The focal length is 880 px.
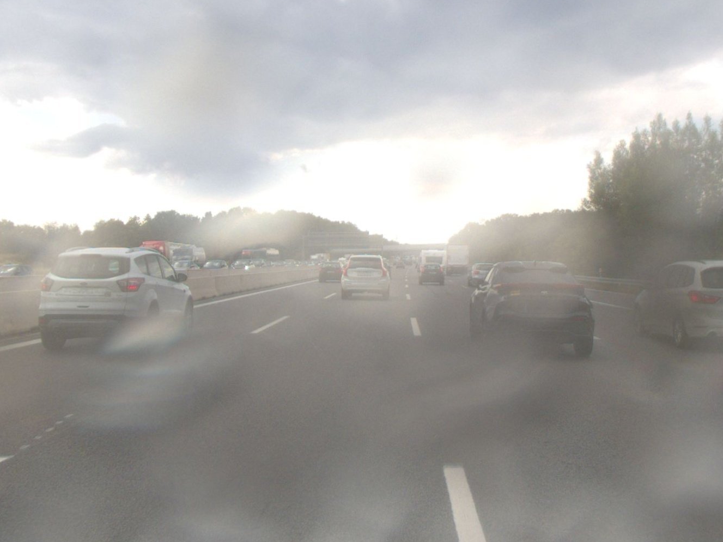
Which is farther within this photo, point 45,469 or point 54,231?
point 54,231

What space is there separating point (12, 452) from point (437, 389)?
511 cm

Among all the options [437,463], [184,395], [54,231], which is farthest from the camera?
[54,231]

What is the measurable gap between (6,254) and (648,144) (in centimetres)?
4759

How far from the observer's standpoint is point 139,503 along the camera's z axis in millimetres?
5930

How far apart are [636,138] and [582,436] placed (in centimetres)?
4837

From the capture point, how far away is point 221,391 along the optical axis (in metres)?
10.5

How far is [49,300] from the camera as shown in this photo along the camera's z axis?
1279 centimetres

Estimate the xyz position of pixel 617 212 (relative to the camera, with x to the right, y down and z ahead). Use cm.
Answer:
(1780, -391, 6063)

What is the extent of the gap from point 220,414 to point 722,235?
47357mm

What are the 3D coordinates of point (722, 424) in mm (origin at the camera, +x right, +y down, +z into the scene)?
(3499, 1415, 8439)

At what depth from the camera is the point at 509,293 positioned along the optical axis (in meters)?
13.1

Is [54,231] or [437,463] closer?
[437,463]

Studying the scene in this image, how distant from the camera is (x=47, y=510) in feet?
18.1

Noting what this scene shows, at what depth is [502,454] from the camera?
7087mm

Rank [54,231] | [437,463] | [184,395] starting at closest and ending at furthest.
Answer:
[437,463] < [184,395] < [54,231]

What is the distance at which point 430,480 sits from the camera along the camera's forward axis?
630 cm

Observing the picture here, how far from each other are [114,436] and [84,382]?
3545mm

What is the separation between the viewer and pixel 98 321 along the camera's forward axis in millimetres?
12785

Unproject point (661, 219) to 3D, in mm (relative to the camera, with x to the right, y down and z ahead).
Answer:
(17189, -2819, 49907)

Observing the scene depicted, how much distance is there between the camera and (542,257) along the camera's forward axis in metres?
12.9

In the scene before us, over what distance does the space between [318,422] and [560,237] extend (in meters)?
5.86
